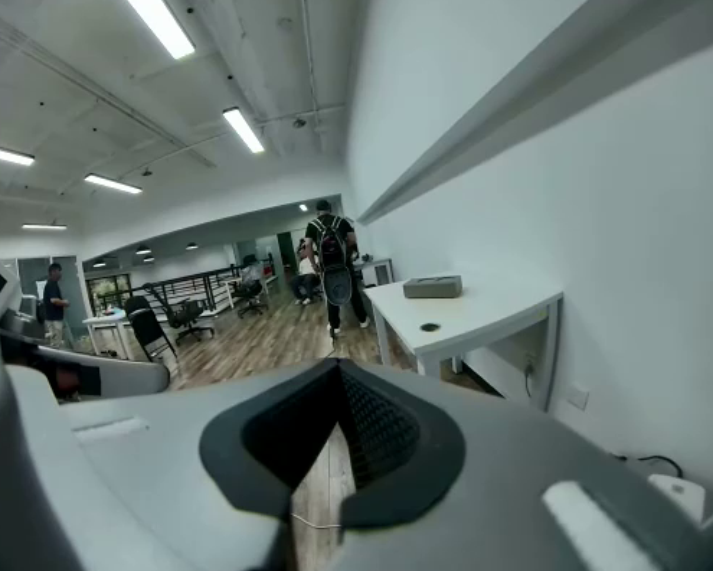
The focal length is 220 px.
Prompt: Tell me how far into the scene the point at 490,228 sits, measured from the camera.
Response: Approximately 0.956 m.

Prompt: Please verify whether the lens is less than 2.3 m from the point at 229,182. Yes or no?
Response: No.

